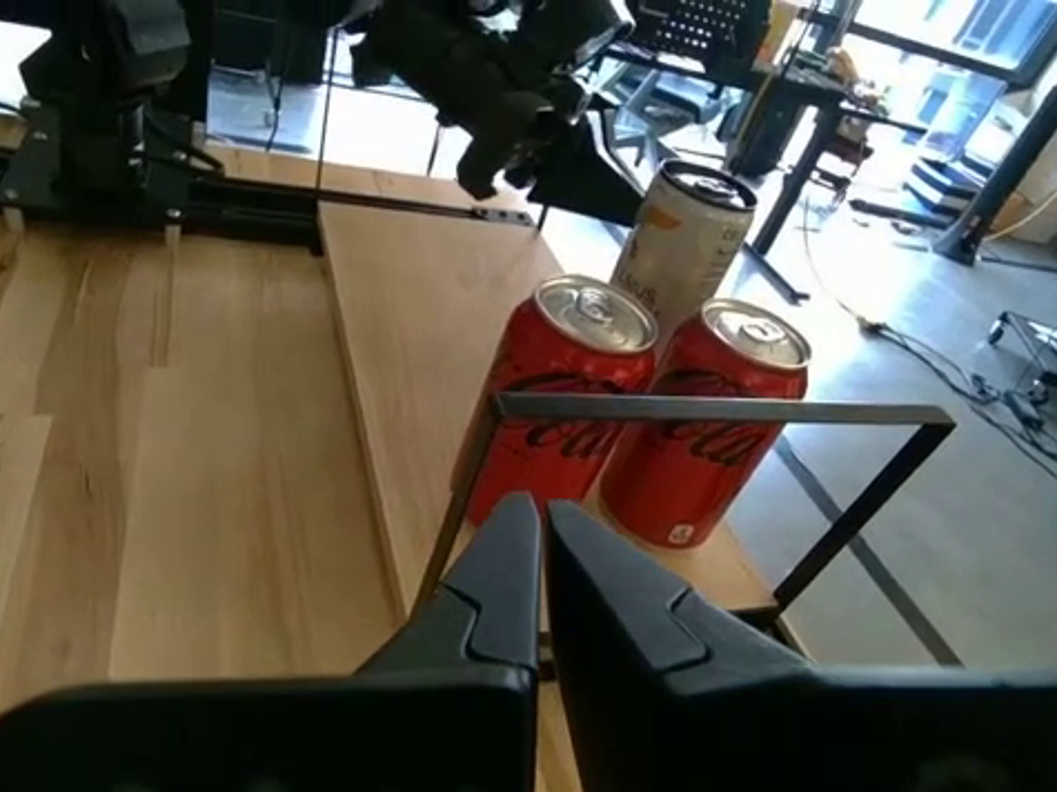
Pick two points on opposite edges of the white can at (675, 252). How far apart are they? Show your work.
Actual size ≈ 5.2 cm
Endpoints: (632, 231), (724, 277)
Apparent size = √((724 − 632)² + (277 − 231)²) = 103 px
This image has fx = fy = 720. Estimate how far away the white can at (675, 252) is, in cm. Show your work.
Distance = focal length × actual size / apparent size = 720 × 5.2 / 103 = 36.3 cm
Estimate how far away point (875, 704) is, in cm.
3.5
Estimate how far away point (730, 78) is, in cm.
224.9
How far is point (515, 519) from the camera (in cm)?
9.3
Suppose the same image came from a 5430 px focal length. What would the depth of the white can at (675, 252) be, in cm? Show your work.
Distance = focal length × actual size / apparent size = 5430 × 5.2 / 103 = 274.1 cm
